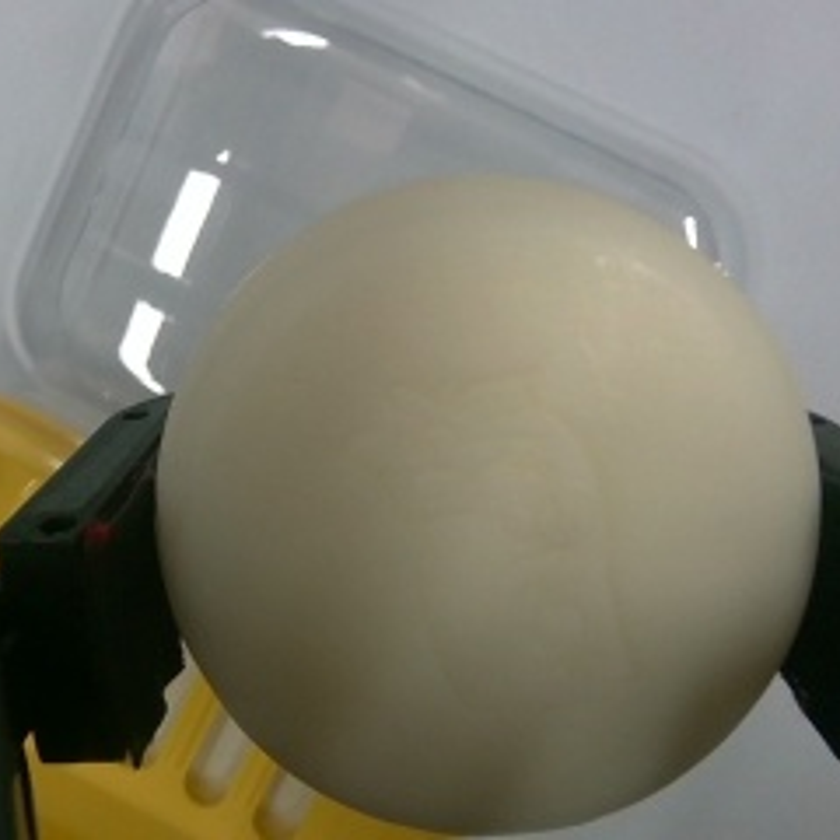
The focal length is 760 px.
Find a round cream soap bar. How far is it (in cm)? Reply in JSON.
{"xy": [491, 474], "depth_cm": 6.8}
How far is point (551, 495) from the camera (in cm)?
6.8
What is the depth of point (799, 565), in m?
0.075
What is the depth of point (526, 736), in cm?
7.3
